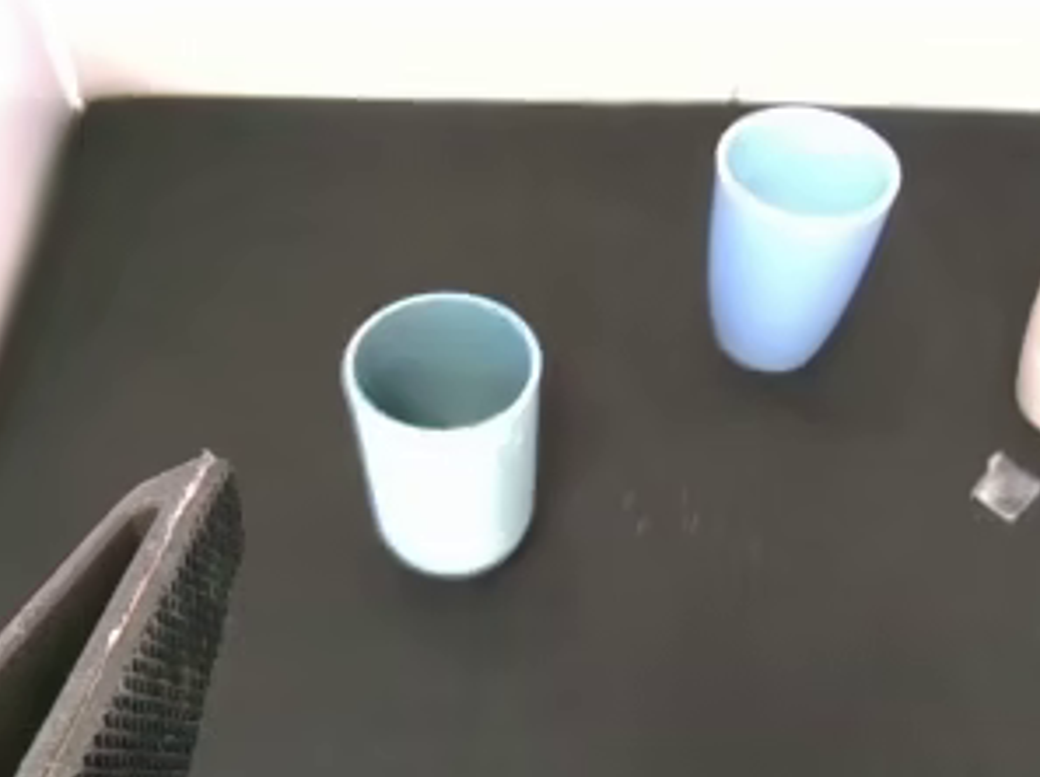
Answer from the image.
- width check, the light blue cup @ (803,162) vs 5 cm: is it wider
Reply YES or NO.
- YES
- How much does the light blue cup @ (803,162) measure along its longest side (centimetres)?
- Best guess, 11.5 cm.
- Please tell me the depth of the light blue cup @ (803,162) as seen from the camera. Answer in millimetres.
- 511 mm, roughly.
